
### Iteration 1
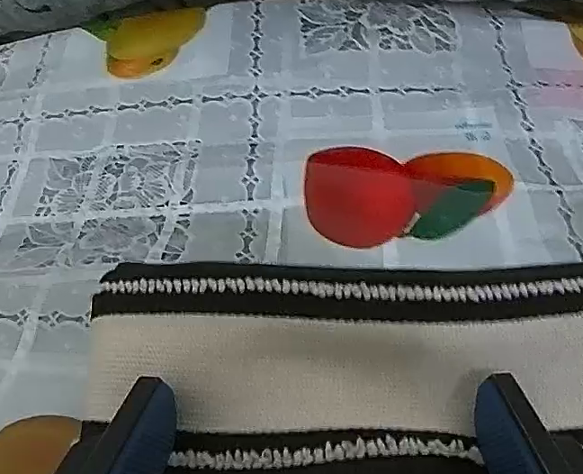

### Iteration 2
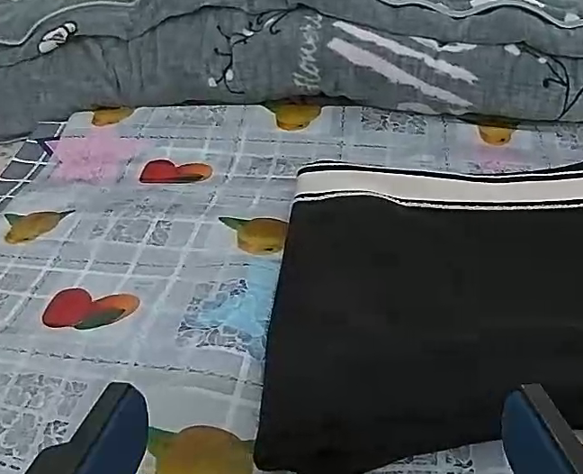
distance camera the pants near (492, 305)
Around 352mm.
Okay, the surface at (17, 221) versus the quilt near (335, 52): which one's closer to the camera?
The surface at (17, 221).
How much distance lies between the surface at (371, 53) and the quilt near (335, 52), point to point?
Around 42mm.
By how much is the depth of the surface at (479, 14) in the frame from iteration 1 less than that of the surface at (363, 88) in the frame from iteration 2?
378mm.
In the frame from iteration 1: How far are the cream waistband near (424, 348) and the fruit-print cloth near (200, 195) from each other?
Around 126mm.
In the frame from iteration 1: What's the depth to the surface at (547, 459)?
Around 80mm.
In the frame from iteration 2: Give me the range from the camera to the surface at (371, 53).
Around 615mm.
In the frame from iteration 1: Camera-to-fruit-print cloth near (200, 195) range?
Around 219mm.
